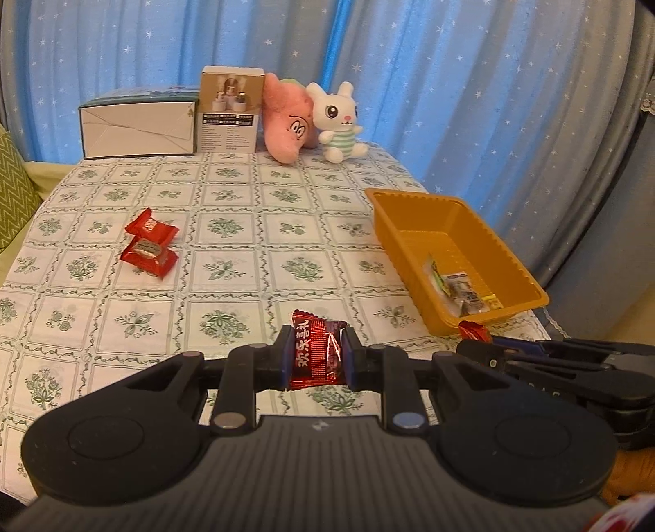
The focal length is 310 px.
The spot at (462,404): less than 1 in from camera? no
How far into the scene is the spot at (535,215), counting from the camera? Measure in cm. approx. 102.6 cm
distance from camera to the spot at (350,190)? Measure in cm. approx. 59.7 cm
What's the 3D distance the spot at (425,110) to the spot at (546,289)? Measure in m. approx. 1.006 m
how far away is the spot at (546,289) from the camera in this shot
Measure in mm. approx. 1151 mm
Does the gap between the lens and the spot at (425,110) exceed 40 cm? yes
